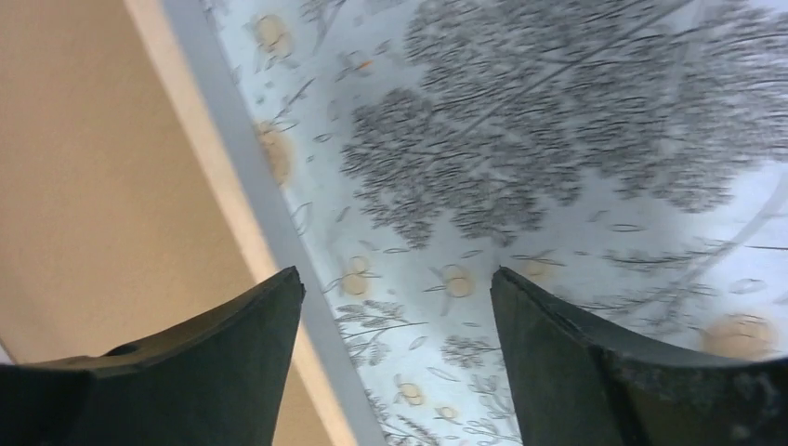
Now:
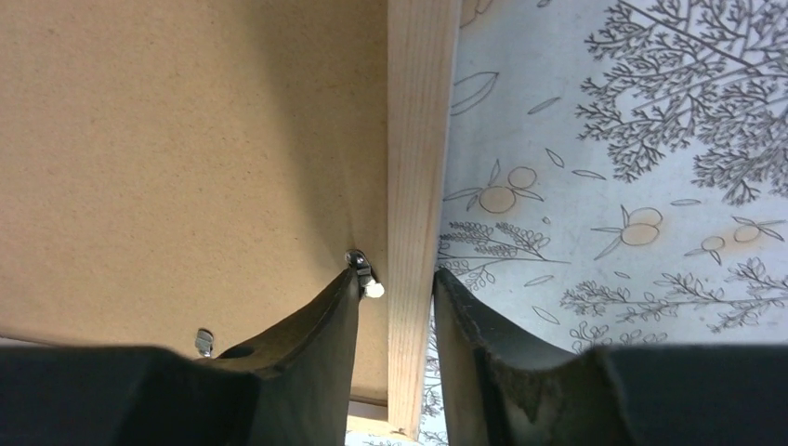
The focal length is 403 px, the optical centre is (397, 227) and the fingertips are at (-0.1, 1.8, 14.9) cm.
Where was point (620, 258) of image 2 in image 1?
[460, 310]
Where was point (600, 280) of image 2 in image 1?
[459, 332]
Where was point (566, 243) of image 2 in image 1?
[415, 307]
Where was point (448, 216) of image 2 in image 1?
[332, 304]
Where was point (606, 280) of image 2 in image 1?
[463, 331]
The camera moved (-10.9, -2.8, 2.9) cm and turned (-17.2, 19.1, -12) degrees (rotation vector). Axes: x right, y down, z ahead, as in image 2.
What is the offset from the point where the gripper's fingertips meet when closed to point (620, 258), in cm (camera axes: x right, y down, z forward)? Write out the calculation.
Match in image 1: (460, 310)
Lens distortion: small
Corrected for the turn = (460, 310) rotated by (17.2, -19.1, 12) degrees = (319, 185)
Disparity in x = 319 - 620 = -301 px
Pixels from centre = 319 - 397 = -78 px
Depth = (focal length × move right - pixels from centre × move ahead) / disparity = (403 × (-10.9) - (-78) × 2.9) / (-301) = (-4392.7 - (-226.2)) / (-301) = -4166.5 / (-301) = 13.8 cm
Right of the camera = (x - centre x) × depth / focal length = (620 - 397) × 13.8 / 403 = 7.6 cm
Down from the camera = (y - centre y) × depth / focal length = (258 - 227) × 13.8 / 403 = 1.1 cm
From the fingertips = (right, down, depth) - fingertips = (7.6, 1.1, 13.8) - (-0.1, 1.8, 14.9) = (7.7, -0.7, -1.1) cm
If I closed now, would that point be between the fingertips? no
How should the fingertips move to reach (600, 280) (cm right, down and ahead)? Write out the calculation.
Match in image 1: (459, 332)
Lens distortion: small
Corrected for the turn = (459, 332) rotated by (17.2, -19.1, 12) degrees = (313, 205)
Disparity in x = 313 - 600 = -287 px
Pixels from centre = 313 - 397 = -84 px
Depth = (focal length × move right - pixels from centre × move ahead) / disparity = (403 × (-10.9) - (-84) × 2.9) / (-287) = (-4392.7 - (-243.6)) / (-287) = -4149.1 / (-287) = 14.5 cm
Right of the camera = (x - centre x) × depth / focal length = (600 - 397) × 14.5 / 403 = 7.3 cm
Down from the camera = (y - centre y) × depth / focal length = (280 - 227) × 14.5 / 403 = 1.9 cm
From the fingertips = (right, down, depth) - fingertips = (7.3, 1.9, 14.5) - (-0.1, 1.8, 14.9) = (7.4, 0.1, -0.4) cm
If I closed now, would that point be between the fingertips? no
